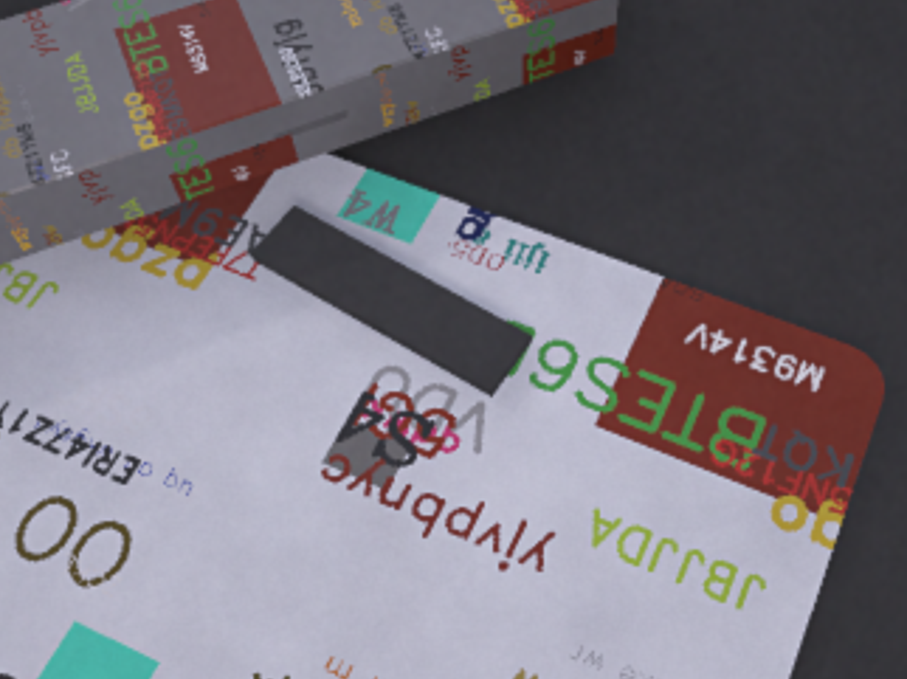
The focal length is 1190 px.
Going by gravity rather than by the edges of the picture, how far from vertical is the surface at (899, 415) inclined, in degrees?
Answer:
89
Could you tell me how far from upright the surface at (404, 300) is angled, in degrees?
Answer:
90
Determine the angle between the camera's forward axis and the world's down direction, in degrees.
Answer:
30
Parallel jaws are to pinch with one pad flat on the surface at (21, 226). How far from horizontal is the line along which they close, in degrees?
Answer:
0
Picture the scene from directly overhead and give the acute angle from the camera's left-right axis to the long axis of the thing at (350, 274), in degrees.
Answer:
34
